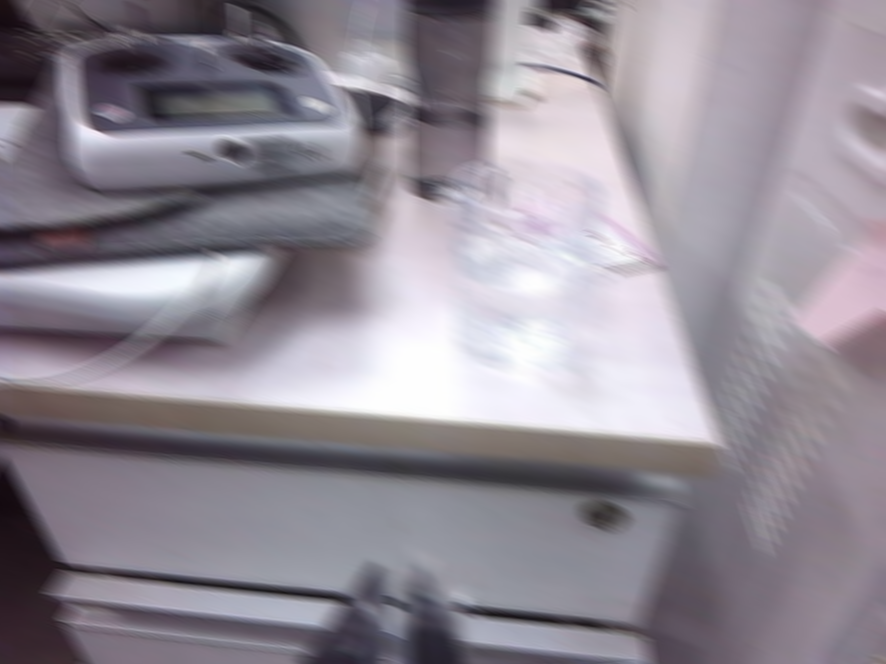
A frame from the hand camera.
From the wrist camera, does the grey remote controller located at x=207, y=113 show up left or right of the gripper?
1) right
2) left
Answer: 2
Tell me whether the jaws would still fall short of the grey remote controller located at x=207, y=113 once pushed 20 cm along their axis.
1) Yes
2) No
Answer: 1
